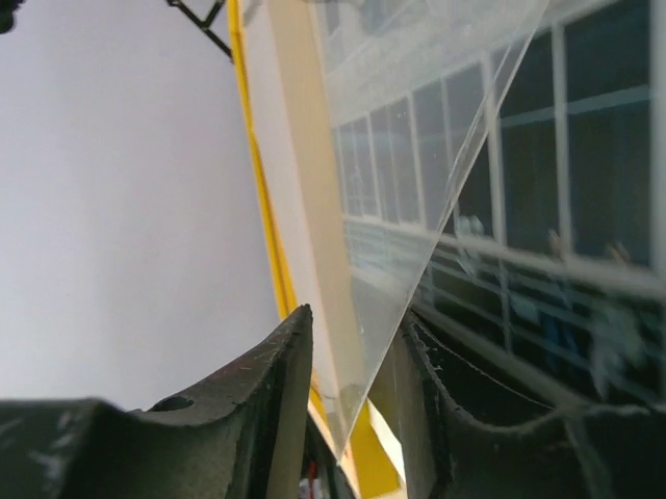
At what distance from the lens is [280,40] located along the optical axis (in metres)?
0.207

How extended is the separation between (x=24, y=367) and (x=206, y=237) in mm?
345

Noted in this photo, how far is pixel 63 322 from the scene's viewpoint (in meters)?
0.742

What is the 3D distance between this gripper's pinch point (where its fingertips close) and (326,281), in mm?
66

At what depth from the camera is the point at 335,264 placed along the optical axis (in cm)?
20.8

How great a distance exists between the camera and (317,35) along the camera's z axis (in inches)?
7.58

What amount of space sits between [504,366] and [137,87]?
2.547ft

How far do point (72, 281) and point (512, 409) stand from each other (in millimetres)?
803

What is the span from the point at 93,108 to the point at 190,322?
0.373m

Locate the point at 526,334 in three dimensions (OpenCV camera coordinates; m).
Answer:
(0.037, 0.016, 0.084)

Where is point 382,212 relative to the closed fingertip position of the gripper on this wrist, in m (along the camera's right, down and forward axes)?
(0.010, -0.034, 0.002)

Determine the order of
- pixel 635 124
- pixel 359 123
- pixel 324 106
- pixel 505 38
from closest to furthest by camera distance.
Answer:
1. pixel 635 124
2. pixel 505 38
3. pixel 359 123
4. pixel 324 106

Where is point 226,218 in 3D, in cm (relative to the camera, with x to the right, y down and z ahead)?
(-17.9, -5.2, 77.8)

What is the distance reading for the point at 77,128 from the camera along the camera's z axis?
2.361 feet

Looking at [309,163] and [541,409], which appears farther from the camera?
[309,163]

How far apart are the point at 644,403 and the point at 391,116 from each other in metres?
0.096

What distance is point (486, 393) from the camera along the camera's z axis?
7.7 centimetres

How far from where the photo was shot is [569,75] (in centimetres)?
6.3

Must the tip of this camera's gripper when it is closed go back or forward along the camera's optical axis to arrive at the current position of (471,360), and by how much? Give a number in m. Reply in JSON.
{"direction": "back", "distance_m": 0.041}

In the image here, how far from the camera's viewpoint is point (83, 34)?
70.8 centimetres

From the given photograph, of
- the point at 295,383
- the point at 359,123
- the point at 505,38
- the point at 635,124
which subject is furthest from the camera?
the point at 359,123

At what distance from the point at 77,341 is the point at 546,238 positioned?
0.824m

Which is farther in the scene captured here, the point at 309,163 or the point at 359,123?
the point at 309,163

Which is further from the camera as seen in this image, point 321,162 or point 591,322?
point 321,162

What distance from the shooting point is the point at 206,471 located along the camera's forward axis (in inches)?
2.01

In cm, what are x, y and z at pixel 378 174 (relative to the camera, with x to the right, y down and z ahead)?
(1.5, -2.5, 14.9)

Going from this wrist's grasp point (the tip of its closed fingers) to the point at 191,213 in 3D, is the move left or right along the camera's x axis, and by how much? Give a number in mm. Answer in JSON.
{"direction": "left", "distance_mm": 240}
